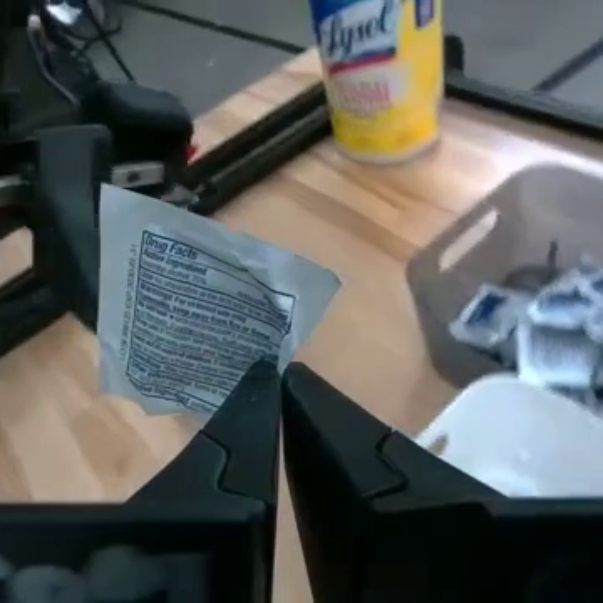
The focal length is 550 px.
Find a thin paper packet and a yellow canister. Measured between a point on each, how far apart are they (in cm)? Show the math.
Thin paper packet: at (213, 298), depth ≈ 9.9 cm
Yellow canister: at (377, 34), depth ≈ 43.3 cm
Gap across the image ≈ 24.2 cm
Depth gap = 43.3 - 9.9 = 33.4 cm
Straight-line distance = √(gap across the image² + depth gap²) = √(24.2² + 33.4²) = 41.2 cm
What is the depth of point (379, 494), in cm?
6.1
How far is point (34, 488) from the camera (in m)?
0.390
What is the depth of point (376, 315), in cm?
40.9
